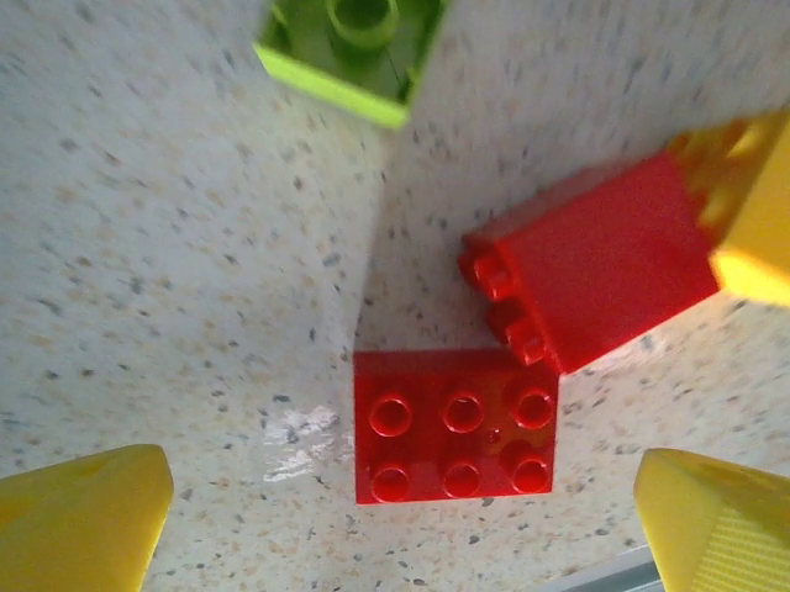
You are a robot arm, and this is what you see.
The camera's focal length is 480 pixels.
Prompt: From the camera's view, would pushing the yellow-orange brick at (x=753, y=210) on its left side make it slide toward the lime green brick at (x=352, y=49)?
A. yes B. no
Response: B

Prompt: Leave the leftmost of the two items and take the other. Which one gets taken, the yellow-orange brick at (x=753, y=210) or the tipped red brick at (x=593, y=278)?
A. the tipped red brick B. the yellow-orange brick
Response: B

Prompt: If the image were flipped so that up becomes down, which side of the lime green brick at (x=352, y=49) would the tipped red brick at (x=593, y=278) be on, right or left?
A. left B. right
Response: B

